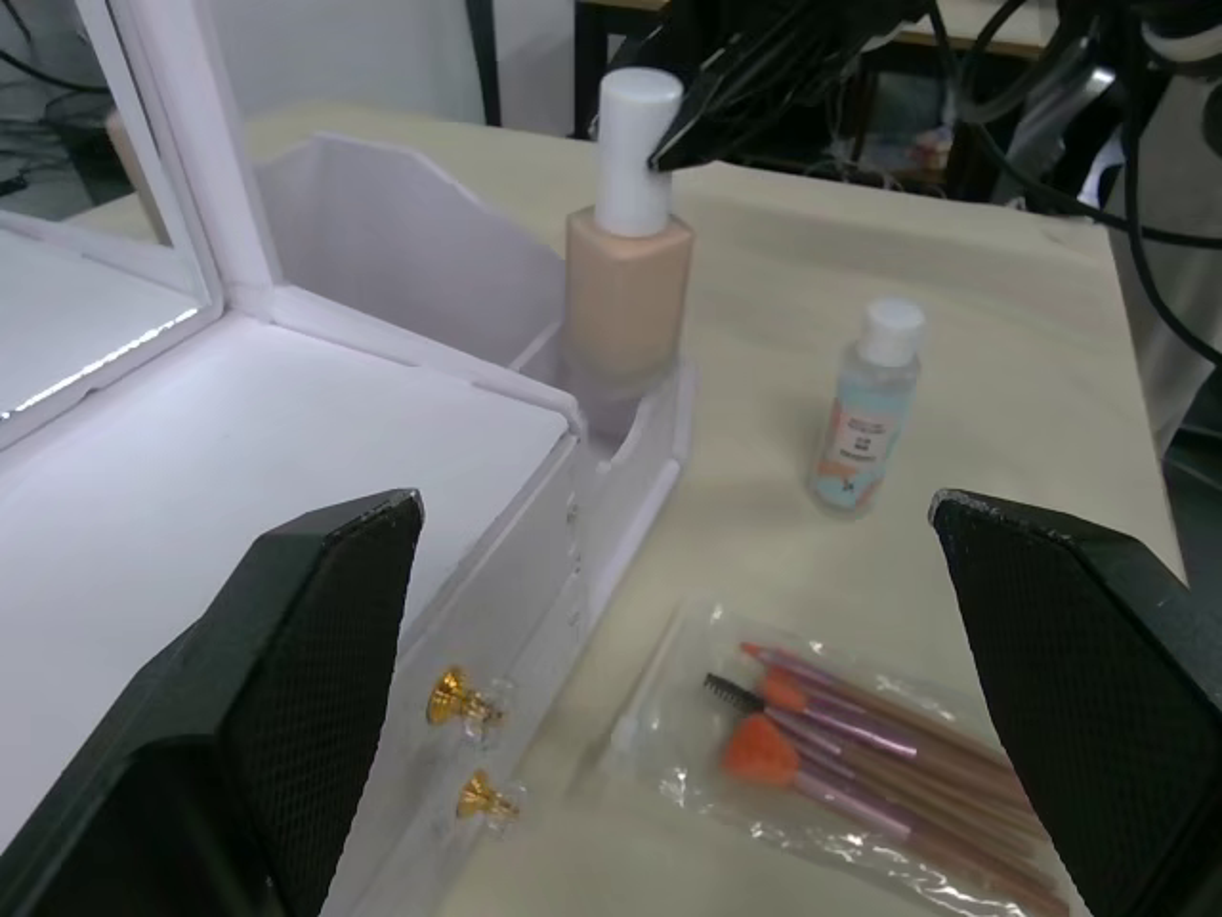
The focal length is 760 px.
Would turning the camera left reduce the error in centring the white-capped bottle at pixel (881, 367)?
no
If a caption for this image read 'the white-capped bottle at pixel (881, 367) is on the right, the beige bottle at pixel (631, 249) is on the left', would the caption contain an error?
no
